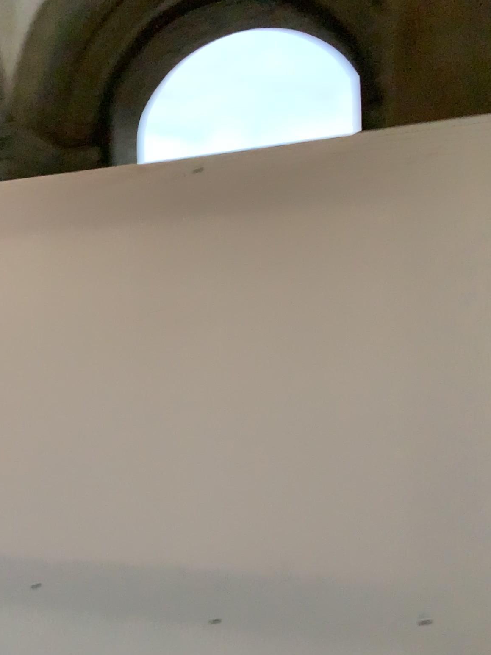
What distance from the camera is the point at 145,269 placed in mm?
1657

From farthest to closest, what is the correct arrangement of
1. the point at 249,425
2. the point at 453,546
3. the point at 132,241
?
the point at 132,241 → the point at 249,425 → the point at 453,546

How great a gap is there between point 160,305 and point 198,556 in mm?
606

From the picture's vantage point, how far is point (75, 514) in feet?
5.59

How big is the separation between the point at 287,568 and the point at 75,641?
0.61 m

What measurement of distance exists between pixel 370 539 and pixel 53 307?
965 mm

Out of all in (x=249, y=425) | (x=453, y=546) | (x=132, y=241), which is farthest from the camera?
(x=132, y=241)

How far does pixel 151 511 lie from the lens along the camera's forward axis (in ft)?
5.37

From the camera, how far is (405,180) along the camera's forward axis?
1.46 metres

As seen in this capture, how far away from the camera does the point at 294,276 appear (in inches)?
60.4

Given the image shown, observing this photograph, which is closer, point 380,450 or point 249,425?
point 380,450

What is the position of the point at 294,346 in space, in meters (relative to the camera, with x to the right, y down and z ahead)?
(0.11, 0.04, 1.53)

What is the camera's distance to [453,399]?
1414 mm

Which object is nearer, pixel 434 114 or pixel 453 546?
pixel 453 546

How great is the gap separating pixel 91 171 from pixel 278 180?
0.51 meters

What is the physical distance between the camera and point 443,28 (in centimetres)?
162

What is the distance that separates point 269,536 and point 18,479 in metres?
0.70

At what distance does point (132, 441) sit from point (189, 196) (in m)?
0.61

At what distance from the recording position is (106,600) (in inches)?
65.6

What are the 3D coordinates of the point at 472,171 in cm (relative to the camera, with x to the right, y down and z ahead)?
(47, -32, 142)

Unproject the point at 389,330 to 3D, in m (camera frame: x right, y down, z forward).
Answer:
(0.31, 0.01, 1.46)

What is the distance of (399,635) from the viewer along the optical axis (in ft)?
4.71

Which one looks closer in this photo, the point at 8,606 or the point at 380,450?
the point at 380,450
